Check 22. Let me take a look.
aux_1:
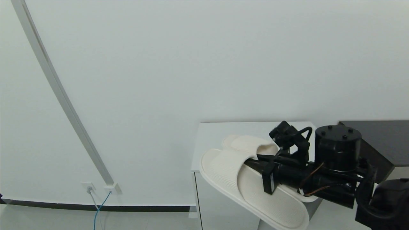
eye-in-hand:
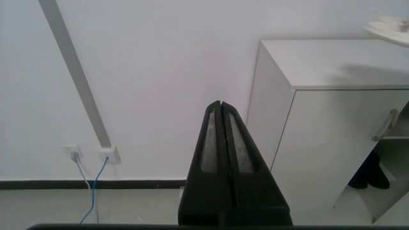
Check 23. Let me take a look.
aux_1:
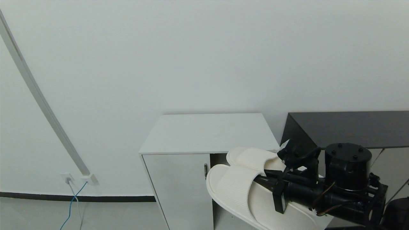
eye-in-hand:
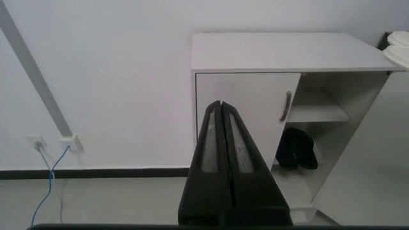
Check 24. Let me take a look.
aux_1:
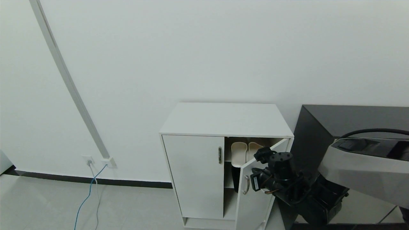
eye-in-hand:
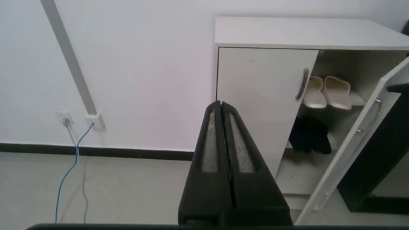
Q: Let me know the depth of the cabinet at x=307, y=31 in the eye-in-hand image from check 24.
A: 64.7 centimetres
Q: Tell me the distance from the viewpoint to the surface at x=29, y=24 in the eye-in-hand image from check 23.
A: 73.4 centimetres
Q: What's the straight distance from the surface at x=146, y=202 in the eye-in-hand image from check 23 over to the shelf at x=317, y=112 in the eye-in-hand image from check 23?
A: 96.7 centimetres
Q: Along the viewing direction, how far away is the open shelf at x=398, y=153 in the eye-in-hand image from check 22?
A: 79.7 centimetres
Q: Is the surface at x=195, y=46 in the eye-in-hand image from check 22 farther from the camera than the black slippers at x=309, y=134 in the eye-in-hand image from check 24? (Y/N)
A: N
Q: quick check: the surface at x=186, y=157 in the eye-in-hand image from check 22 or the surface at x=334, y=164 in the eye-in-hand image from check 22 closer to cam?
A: the surface at x=334, y=164 in the eye-in-hand image from check 22
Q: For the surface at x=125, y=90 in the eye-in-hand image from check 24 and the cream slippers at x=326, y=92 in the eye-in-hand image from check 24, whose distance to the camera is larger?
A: the surface at x=125, y=90 in the eye-in-hand image from check 24
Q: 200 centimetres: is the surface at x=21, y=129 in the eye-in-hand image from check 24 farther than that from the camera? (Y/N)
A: N
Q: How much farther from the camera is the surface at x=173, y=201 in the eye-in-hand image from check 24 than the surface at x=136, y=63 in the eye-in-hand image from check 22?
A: 40.9 centimetres
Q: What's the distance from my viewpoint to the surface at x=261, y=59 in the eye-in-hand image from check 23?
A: 56.7 centimetres
